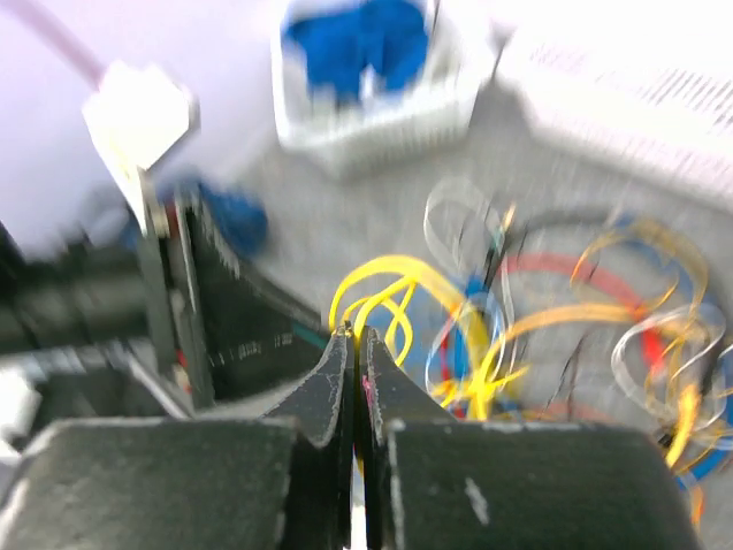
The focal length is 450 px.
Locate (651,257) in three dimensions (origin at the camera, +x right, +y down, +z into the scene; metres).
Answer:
(0.281, -0.018, 0.440)

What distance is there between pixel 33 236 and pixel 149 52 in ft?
0.95

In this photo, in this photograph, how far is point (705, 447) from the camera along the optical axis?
34.3 centimetres

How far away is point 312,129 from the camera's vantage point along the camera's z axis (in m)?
0.60

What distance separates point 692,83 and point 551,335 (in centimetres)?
37.5

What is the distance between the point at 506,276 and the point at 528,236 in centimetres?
5.7

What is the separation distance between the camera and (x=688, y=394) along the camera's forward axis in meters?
0.34

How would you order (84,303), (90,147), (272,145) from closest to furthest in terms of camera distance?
(84,303) → (90,147) → (272,145)

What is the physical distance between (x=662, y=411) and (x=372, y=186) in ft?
1.32

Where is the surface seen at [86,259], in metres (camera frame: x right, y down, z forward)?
(-0.146, -0.008, 0.232)

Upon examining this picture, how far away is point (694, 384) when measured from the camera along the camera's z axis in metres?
0.36

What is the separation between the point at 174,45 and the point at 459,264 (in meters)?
0.50

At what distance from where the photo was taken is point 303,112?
60.7 cm

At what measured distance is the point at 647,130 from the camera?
40.3 cm

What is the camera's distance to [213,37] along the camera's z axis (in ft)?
2.15

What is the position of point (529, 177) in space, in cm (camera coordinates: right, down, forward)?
(19.5, -11.6, 53.5)

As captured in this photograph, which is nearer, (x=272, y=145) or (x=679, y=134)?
(x=679, y=134)

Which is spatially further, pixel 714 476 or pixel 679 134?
pixel 679 134

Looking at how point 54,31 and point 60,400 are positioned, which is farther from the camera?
point 54,31

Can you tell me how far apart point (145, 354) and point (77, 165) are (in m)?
0.29

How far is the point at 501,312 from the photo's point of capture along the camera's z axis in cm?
44.9

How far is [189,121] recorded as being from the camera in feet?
0.72

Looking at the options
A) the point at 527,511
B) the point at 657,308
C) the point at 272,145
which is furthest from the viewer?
the point at 272,145
